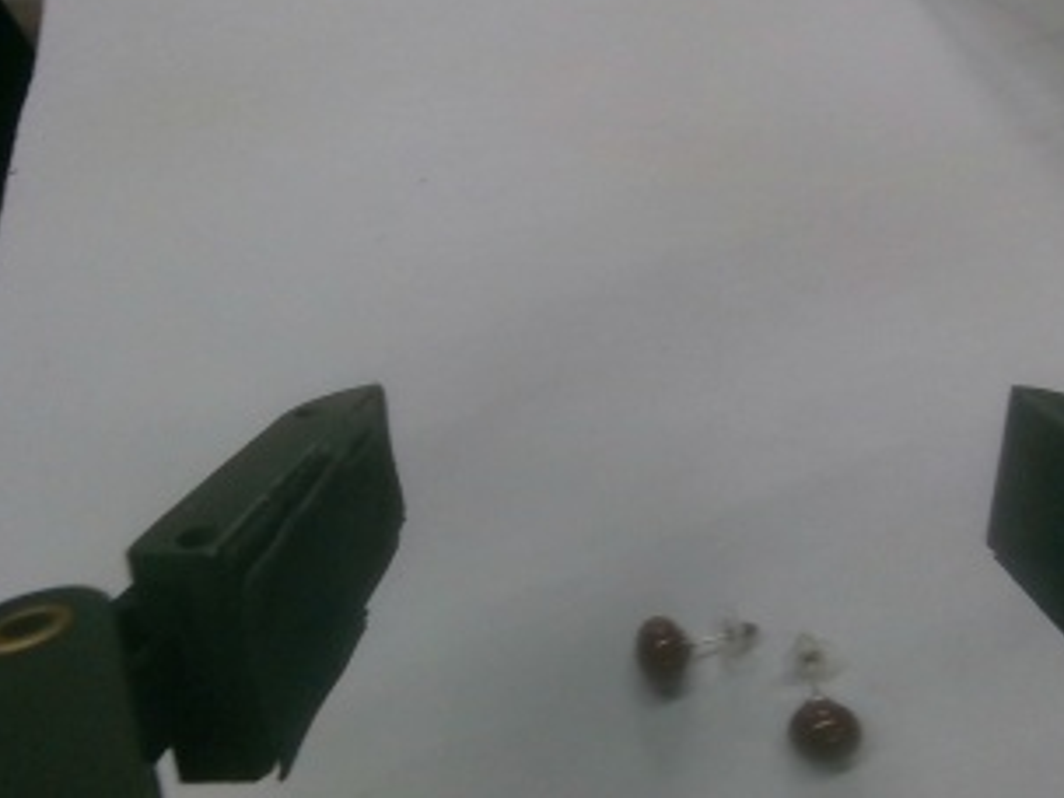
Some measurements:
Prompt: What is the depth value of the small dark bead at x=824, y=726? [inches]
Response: 5.0

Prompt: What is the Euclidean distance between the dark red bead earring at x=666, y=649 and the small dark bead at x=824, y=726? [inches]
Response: 1.1

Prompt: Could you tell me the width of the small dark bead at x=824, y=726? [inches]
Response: 0.4

